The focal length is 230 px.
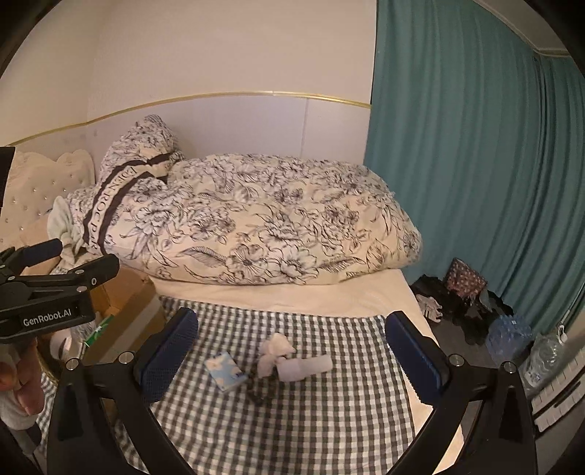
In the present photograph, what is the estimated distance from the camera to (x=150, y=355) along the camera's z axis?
6.7 cm

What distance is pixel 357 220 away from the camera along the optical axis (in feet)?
2.099

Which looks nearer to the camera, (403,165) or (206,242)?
(206,242)

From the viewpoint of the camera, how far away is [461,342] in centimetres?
109.6

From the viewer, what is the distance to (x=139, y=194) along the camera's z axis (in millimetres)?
554

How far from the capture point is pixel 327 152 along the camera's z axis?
1108 millimetres

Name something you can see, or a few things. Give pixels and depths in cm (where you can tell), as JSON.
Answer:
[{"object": "little blue tissue pack", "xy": [225, 371], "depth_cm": 34.4}, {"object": "water-bottle pack", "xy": [510, 334]}, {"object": "checked cloth", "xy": [293, 420], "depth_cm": 28.5}, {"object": "big rolled-up flowery duvet", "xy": [256, 227], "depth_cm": 58.8}, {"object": "crumpled white tissue wad", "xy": [274, 353], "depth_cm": 36.0}, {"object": "white roll", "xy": [307, 367], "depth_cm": 35.2}]

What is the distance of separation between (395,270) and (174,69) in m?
1.543

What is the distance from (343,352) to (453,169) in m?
1.320

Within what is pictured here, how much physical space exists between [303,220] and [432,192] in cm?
103.9

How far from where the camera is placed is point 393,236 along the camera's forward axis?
63.7 centimetres

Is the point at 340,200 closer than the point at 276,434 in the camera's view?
No

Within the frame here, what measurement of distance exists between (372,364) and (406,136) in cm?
118.2

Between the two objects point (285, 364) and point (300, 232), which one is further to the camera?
point (300, 232)

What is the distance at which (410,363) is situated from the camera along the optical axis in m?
0.077

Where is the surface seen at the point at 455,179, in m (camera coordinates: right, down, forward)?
(1.034, -0.420, 1.118)

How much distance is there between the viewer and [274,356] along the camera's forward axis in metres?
0.355

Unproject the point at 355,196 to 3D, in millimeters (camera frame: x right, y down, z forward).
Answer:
(199, -155, 681)
